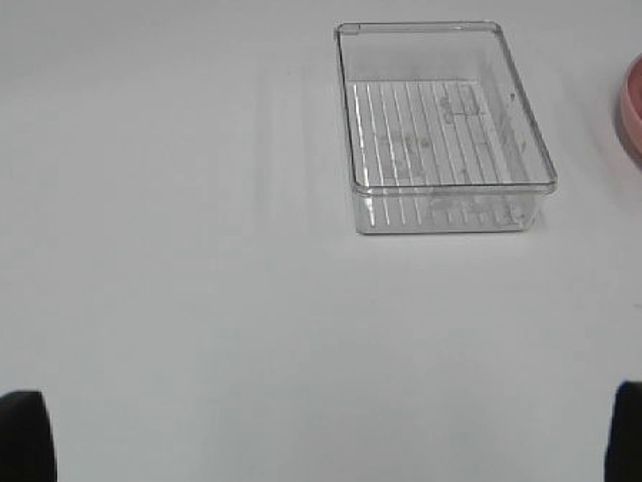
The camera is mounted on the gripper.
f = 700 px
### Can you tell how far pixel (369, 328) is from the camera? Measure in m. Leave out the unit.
0.434

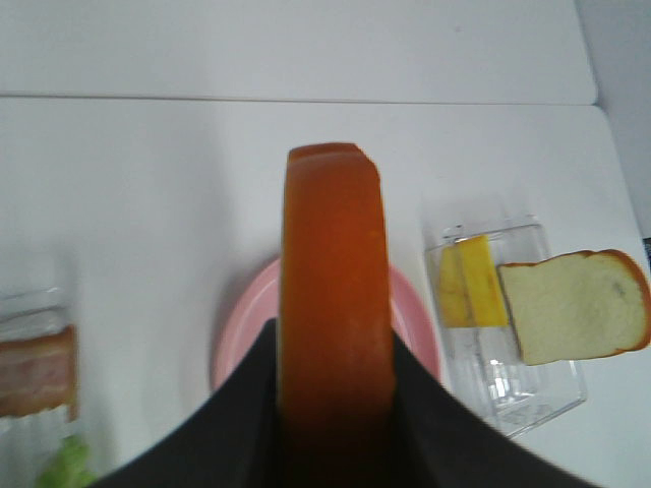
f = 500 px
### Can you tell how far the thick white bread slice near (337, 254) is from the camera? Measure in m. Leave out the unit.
0.082

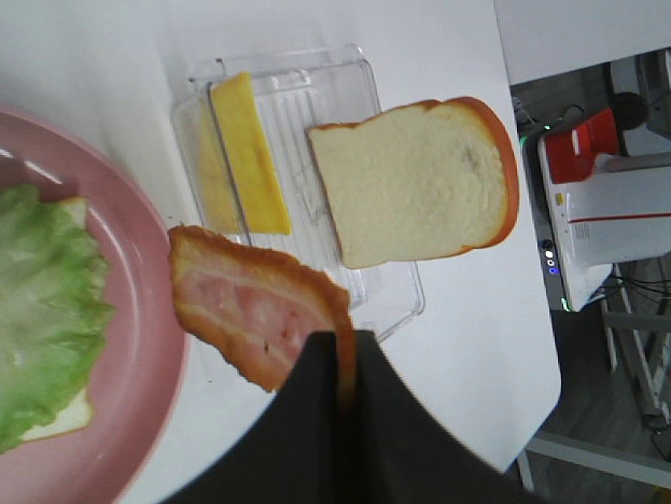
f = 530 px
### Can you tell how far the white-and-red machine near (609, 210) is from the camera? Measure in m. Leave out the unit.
1.657

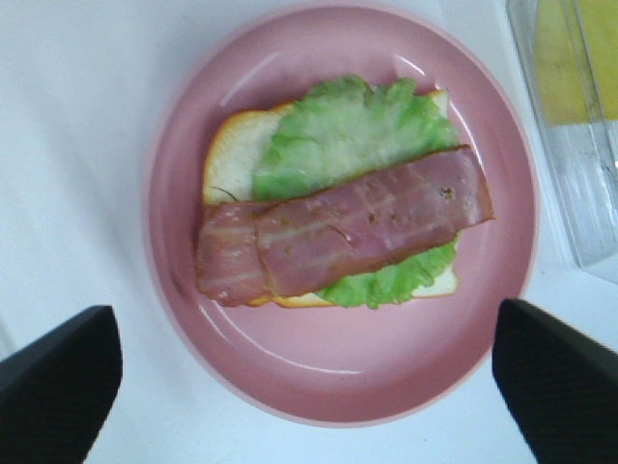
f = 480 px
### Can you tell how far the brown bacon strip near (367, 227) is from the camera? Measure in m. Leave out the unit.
0.236

